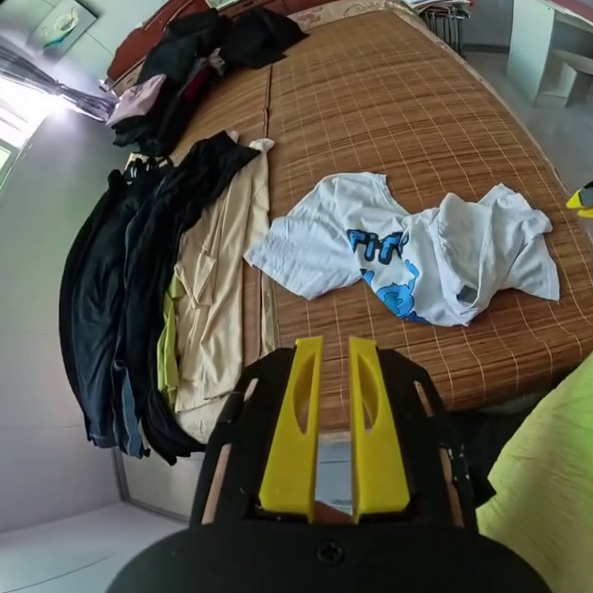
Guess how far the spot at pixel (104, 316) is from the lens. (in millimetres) Maybe 763 mm.
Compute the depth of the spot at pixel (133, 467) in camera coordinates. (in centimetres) Roughly 157.0 cm.
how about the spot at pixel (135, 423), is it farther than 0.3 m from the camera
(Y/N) Y
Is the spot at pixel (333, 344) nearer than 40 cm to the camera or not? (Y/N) N
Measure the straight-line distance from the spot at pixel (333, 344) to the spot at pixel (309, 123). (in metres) Close to 0.782 m.
